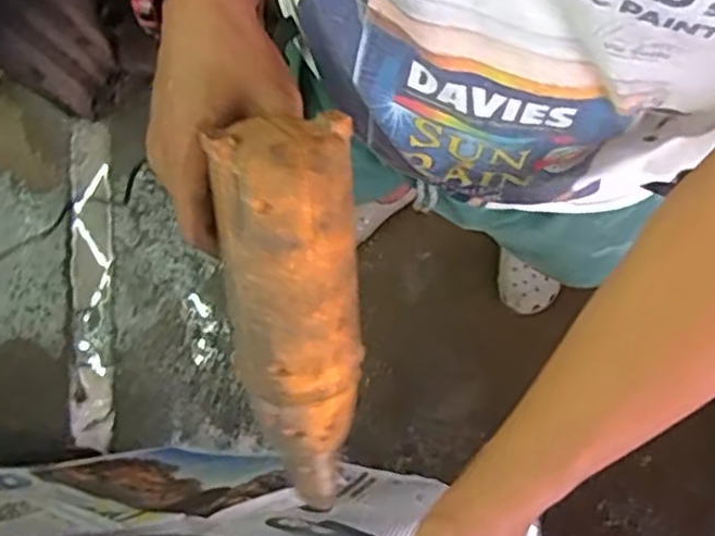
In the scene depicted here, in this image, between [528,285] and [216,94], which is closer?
[216,94]

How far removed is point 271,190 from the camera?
13.72 inches

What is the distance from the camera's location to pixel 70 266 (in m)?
1.494

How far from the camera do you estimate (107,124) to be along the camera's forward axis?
1.534m

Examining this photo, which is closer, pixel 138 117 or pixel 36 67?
pixel 36 67

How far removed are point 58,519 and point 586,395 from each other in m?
0.486

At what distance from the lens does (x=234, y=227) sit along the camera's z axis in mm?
363

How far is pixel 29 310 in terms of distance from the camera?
58.44 inches

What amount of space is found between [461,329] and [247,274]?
1173 mm

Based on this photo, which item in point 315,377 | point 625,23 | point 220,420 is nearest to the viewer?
point 625,23

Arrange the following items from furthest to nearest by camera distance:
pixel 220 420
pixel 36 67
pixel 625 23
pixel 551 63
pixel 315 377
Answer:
1. pixel 220 420
2. pixel 36 67
3. pixel 315 377
4. pixel 551 63
5. pixel 625 23

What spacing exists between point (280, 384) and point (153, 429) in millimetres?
1156

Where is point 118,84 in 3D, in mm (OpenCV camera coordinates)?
(-493, -379, 1530)

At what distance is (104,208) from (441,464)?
2.759 feet

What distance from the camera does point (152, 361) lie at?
4.806ft

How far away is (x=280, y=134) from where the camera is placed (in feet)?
1.178

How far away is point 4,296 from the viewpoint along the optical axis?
4.892 ft

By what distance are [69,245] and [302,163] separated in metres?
1.287

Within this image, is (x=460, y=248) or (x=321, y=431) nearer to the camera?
(x=321, y=431)

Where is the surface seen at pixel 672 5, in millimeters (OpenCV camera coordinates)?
(112, -93, 265)

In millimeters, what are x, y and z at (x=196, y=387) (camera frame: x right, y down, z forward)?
(-317, 235, 1453)

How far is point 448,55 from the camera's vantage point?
0.362 meters

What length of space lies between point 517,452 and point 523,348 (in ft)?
3.608
